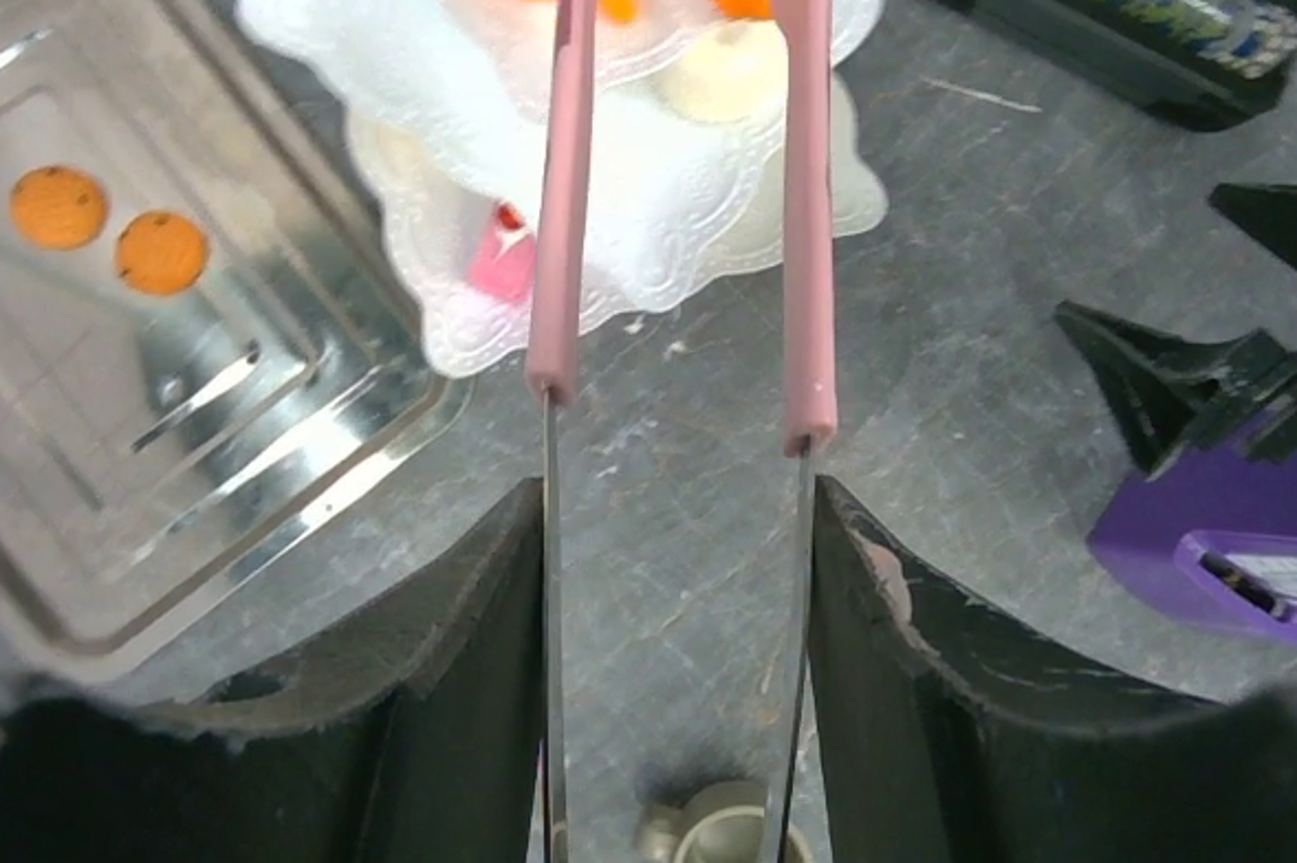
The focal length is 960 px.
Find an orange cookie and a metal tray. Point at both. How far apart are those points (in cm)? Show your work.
Orange cookie: at (56, 201), depth ≈ 46.7 cm
Metal tray: at (115, 439), depth ≈ 47.1 cm
Gap in the image plane ≈ 12.1 cm
Depth gap = 47.1 − 46.7 = 0.4 cm
Straight-line distance = √(gap in the image plane² + depth gap²) = √(12.1² + 0.4²) = 12.1 cm
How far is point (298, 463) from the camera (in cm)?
47.9
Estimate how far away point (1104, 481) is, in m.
0.52
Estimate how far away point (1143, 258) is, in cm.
53.1
